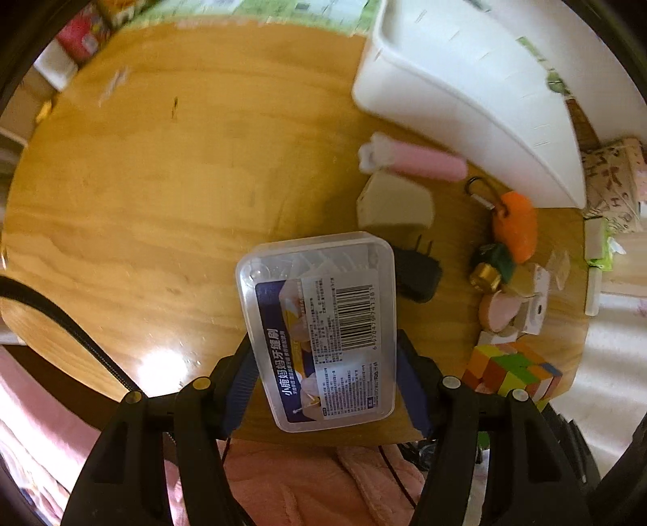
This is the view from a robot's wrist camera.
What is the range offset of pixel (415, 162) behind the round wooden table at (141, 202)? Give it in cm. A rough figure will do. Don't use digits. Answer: Four centimetres.
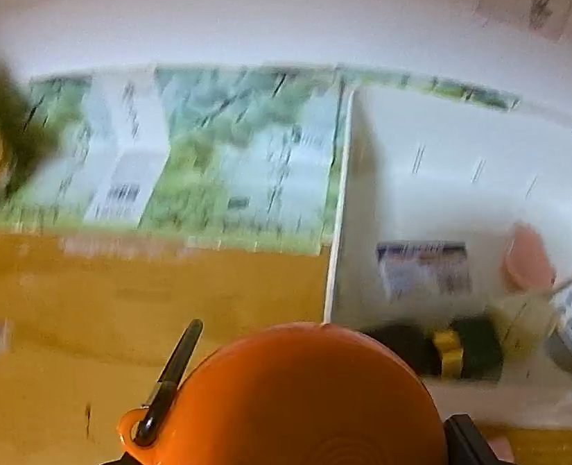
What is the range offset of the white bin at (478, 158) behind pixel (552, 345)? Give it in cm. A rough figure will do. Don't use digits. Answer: Ten centimetres.
